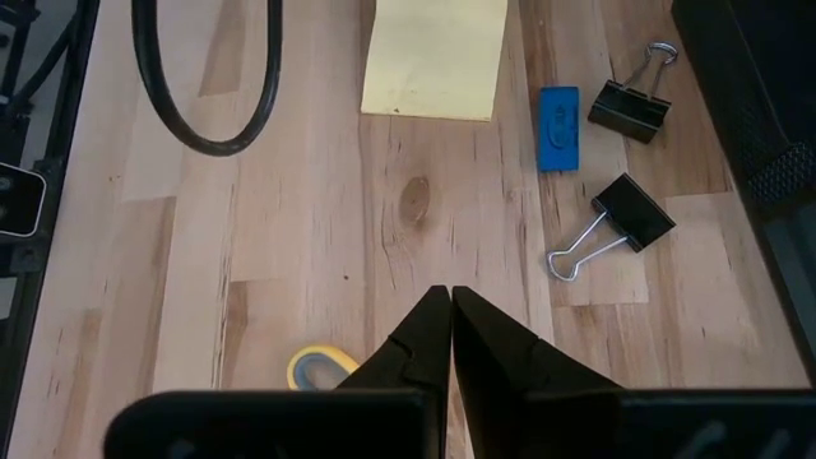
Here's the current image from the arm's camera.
the small blue block at (559, 106) aperture needed (centimeters): 1.9
the small blue block at (559, 106) z-depth (centimeters): 21.4
the yellow-handled scissors at (315, 355)–the small blue block at (559, 106) distance (centimeters): 17.8
